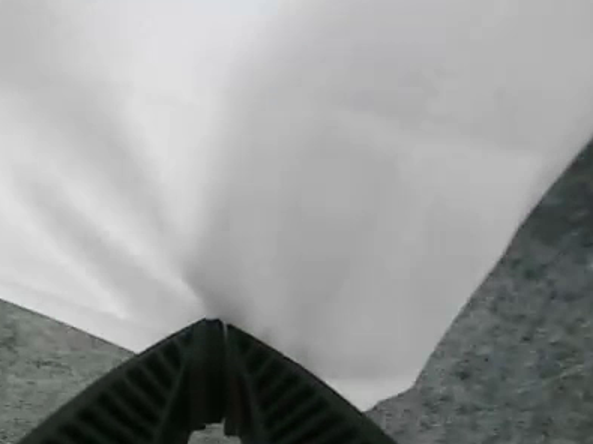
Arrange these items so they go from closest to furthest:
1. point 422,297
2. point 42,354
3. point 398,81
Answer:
point 398,81, point 422,297, point 42,354

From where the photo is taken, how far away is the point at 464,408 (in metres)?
0.152

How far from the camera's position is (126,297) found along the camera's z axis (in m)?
0.138

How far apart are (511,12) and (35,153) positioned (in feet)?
0.262

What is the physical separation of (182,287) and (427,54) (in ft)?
0.206

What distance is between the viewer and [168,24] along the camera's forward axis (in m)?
0.099

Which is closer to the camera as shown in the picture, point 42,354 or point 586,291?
point 586,291

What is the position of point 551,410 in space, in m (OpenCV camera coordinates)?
(0.055, 0.041, 0.149)

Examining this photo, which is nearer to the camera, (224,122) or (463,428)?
(224,122)

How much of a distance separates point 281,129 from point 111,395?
1.96 inches

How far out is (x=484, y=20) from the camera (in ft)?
0.310

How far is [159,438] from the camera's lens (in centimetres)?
9.7

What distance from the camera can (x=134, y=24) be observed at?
10.0cm

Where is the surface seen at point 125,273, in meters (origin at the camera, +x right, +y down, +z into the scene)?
(-0.034, 0.010, 0.134)

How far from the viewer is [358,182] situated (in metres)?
0.113

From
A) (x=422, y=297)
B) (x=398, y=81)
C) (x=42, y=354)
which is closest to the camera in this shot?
(x=398, y=81)

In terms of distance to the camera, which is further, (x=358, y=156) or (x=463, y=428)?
(x=463, y=428)

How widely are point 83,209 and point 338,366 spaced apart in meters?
0.059

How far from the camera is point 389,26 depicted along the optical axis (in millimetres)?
96

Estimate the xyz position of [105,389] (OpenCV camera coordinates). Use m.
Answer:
(-0.030, 0.026, 0.105)

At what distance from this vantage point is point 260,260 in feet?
0.400

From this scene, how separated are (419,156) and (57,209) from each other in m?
0.066
